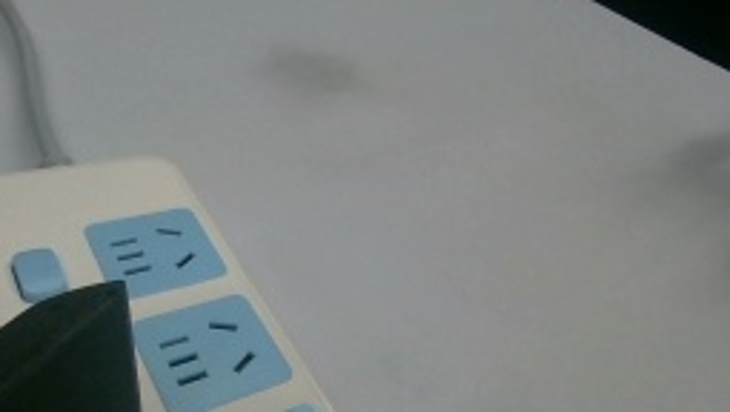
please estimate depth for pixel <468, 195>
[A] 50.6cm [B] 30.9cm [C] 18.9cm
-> [B]
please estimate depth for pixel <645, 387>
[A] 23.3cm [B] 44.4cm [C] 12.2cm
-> [A]
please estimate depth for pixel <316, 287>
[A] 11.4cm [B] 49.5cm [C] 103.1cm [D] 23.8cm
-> [D]
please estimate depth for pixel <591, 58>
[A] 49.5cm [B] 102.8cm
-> [A]
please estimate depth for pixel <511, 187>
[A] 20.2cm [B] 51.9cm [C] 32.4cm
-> [C]
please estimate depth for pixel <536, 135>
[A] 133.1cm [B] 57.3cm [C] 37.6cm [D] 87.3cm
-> [C]
